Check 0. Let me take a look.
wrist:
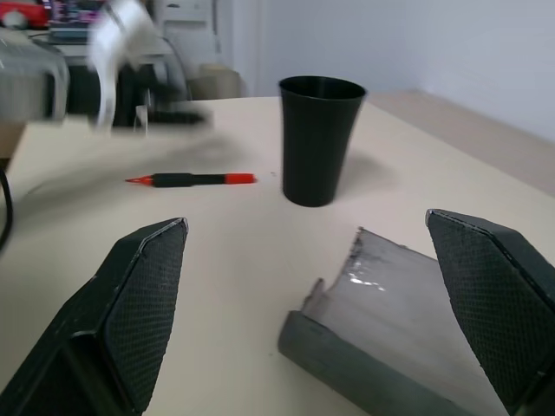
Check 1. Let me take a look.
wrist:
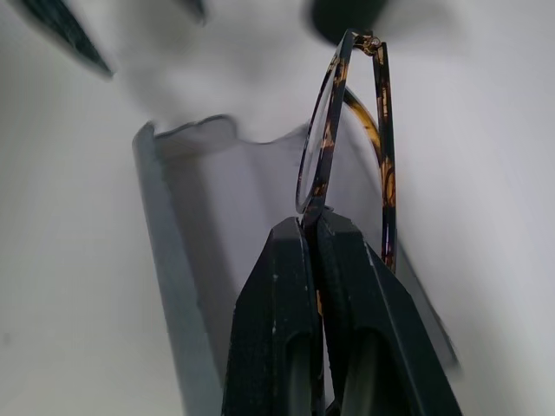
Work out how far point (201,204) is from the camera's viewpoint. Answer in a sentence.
Its depth is about 19.0 cm.
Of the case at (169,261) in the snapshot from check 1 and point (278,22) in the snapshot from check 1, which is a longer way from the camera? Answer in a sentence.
Point (278,22) in the snapshot from check 1 is farther.
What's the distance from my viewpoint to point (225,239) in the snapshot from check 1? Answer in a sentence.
Its depth is about 18.4 cm.
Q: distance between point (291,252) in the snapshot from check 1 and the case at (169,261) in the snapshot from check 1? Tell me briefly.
Around 11.4 cm, point to point.
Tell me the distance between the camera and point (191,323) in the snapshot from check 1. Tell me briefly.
Close to 15.9 cm.
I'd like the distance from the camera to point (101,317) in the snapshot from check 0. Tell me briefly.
Approximately 5.6 cm.
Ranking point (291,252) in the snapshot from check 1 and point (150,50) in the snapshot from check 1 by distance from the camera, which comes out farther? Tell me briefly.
Looks like point (150,50) in the snapshot from check 1.
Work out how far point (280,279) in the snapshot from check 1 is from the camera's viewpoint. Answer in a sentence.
Its depth is about 6.6 cm.
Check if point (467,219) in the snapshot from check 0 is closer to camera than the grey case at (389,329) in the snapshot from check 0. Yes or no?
yes
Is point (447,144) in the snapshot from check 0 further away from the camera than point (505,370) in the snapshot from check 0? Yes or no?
yes
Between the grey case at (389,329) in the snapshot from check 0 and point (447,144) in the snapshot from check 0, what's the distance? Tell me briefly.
Straight line: 38.7 cm.
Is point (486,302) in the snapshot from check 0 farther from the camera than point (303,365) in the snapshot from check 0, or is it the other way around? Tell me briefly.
Point (303,365) in the snapshot from check 0, I'd say.
